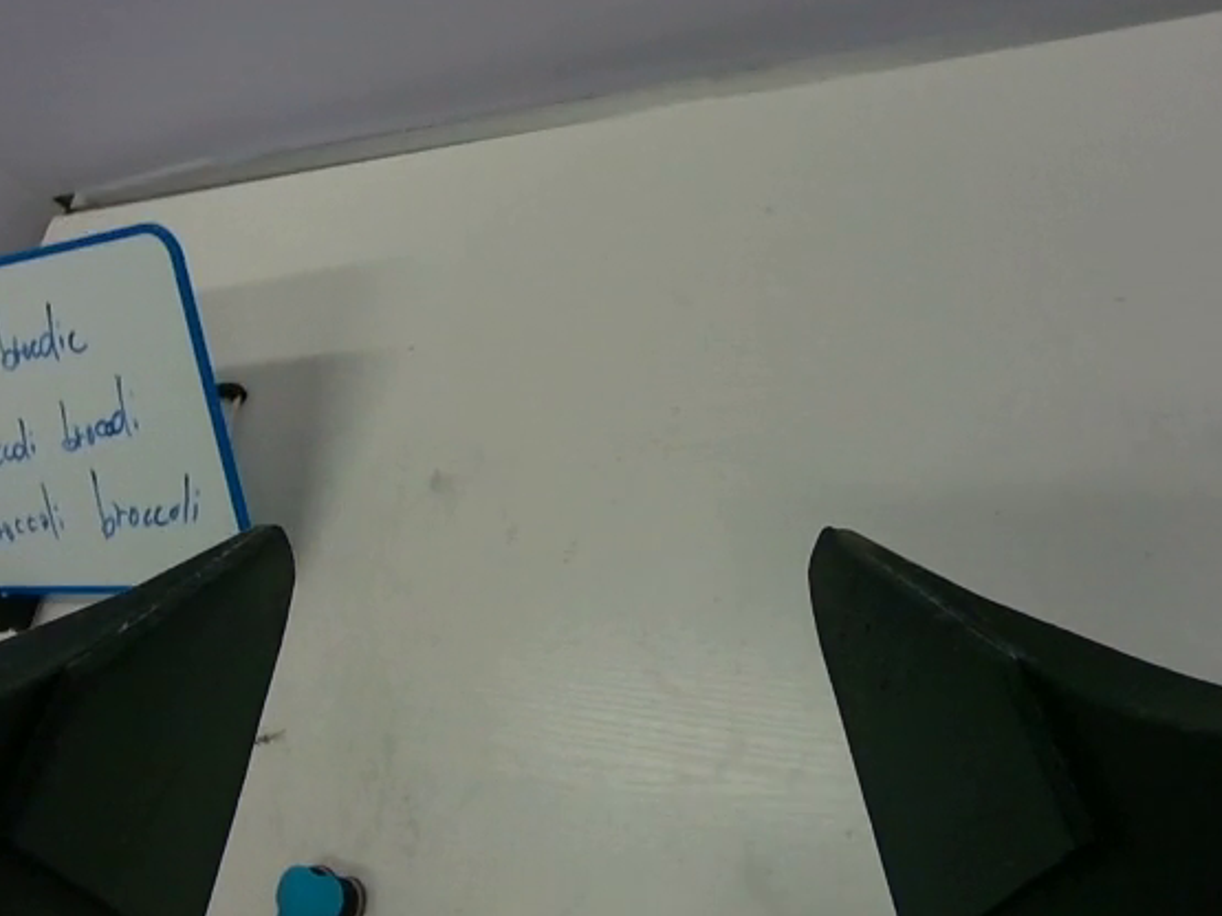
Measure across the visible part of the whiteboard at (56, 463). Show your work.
Actual size: about 20.7 cm
Edges: (7, 259), (88, 591)
Size in pixels = sqrt((88 - 7)^2 + (591 - 259)^2) = 342 px
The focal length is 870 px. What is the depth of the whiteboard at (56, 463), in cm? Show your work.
Depth = focal length * actual size / size in pixels = 870 * 20.7 / 342 = 52.7 cm
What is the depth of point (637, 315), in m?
0.497
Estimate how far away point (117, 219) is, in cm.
75.9
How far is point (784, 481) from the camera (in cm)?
42.1
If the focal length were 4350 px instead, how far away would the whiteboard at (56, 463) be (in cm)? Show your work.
Depth = focal length * actual size / size in pixels = 4350 * 20.7 / 342 = 263.3 cm
